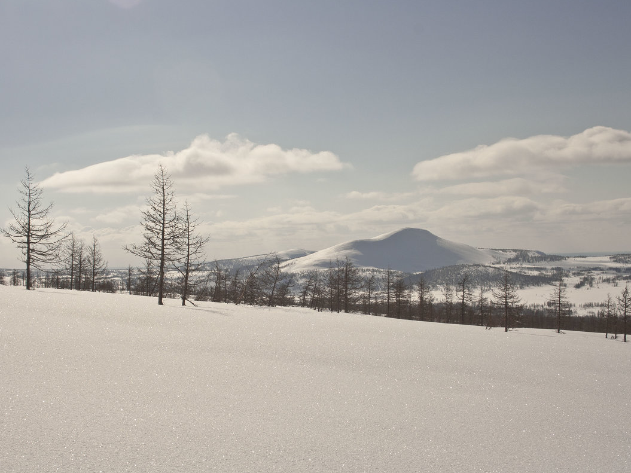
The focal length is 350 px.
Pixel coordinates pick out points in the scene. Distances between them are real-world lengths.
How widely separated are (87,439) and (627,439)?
8696 millimetres

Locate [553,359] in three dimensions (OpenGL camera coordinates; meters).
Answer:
(7.52, -3.91, -11.40)

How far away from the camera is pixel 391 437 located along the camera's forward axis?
5545 millimetres

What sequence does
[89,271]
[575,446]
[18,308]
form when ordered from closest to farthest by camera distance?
1. [575,446]
2. [18,308]
3. [89,271]

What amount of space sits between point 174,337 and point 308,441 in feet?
21.1

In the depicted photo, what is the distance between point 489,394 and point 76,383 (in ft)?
27.3

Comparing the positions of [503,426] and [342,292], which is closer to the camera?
[503,426]

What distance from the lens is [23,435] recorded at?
171 inches

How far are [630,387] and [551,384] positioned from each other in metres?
2.10

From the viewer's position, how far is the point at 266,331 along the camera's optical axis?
1246cm

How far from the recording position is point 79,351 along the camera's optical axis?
300 inches

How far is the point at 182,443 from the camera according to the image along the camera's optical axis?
4670 mm

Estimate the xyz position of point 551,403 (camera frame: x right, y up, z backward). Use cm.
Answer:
(500, -356, -764)

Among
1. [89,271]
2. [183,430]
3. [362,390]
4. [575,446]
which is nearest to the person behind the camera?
[183,430]

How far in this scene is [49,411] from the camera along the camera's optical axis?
196 inches

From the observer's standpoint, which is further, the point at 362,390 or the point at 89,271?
the point at 89,271

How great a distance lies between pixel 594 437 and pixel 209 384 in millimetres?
6958

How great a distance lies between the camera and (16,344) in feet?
24.6

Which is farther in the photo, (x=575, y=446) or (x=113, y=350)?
(x=113, y=350)

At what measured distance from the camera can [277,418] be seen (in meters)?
5.72

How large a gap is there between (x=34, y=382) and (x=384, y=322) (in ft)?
51.3

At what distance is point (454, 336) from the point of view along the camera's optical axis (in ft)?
49.5

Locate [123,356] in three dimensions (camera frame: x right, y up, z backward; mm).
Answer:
(-4315, -2717, -7669)
